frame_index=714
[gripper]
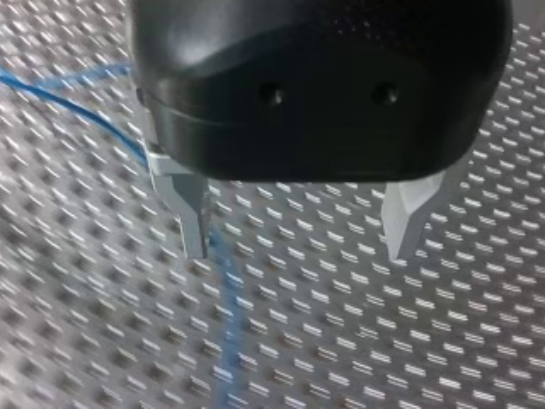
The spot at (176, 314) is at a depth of 28.2 centimetres.
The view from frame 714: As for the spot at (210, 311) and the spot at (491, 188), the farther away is the spot at (491, 188).
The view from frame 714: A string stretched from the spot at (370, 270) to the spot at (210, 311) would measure 10.0 centimetres.
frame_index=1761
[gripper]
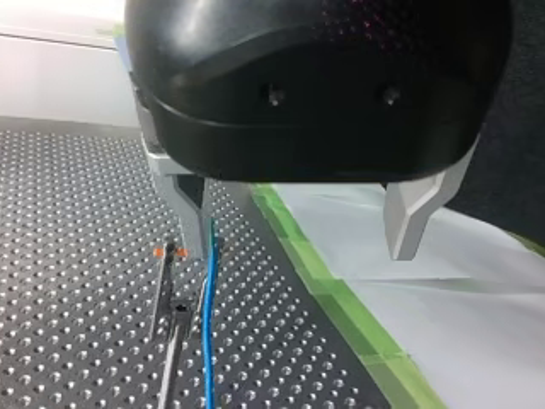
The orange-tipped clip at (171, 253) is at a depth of 25.9 centimetres.
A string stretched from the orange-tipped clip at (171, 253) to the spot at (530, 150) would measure 70.6 centimetres.
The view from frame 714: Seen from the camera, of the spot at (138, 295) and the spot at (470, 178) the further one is the spot at (470, 178).
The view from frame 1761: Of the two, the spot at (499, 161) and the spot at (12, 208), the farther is the spot at (499, 161).
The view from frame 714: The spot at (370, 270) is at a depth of 31.3 centimetres.
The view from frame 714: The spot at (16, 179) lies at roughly 30.2 centimetres from the camera.
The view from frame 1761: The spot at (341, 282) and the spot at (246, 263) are 10.9 centimetres apart.
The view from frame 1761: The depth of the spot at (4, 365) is 37.0 centimetres.
